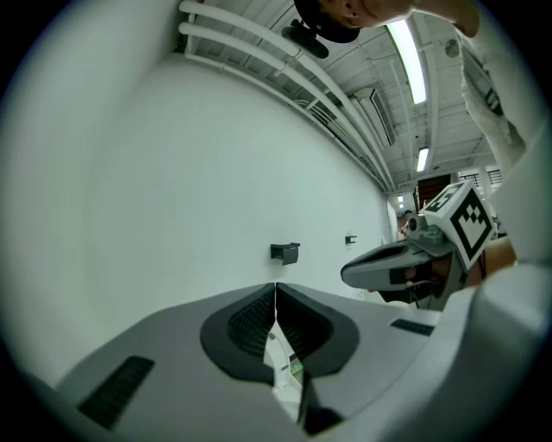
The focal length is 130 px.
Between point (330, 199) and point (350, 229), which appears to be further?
point (350, 229)

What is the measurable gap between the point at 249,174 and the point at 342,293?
1.19 metres

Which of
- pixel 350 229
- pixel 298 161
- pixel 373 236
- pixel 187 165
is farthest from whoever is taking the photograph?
pixel 373 236

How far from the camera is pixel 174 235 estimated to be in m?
0.53

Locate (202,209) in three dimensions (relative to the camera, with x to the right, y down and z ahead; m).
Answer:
(-0.373, -0.060, 0.615)

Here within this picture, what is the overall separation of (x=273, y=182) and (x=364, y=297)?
135.4 cm

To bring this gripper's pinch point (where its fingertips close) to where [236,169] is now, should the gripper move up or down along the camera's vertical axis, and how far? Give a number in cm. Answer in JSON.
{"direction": "up", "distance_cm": 36.9}

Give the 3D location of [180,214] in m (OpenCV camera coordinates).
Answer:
(-0.457, -0.032, 0.551)

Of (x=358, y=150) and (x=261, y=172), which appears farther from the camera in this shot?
(x=358, y=150)

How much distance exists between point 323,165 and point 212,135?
1.16 m

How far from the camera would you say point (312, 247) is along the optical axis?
1087mm

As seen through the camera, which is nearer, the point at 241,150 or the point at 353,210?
the point at 241,150

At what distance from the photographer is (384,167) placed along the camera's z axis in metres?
2.22

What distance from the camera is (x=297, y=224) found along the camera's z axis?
100.8 centimetres

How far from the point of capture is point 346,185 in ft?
5.51

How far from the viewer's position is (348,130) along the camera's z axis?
1.52 metres

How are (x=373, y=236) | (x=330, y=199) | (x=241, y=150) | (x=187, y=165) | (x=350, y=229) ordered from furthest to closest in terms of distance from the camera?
(x=373, y=236) → (x=350, y=229) → (x=330, y=199) → (x=241, y=150) → (x=187, y=165)

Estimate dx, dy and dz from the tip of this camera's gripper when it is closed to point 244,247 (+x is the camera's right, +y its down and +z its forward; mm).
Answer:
(-184, 99, 624)

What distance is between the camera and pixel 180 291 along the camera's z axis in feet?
1.66

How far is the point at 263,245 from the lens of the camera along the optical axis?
2.648 feet

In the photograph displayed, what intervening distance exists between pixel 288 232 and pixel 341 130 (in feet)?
5.79

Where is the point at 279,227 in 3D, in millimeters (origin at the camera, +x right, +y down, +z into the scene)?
(34, 45, 897)

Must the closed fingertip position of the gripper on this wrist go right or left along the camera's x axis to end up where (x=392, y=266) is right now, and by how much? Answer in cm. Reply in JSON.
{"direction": "right", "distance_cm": 11.2}

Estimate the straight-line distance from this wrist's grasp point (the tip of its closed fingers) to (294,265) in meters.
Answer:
0.89

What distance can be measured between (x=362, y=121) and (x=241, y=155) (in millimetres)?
1638

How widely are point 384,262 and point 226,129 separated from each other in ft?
3.26

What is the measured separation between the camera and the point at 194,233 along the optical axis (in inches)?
22.94
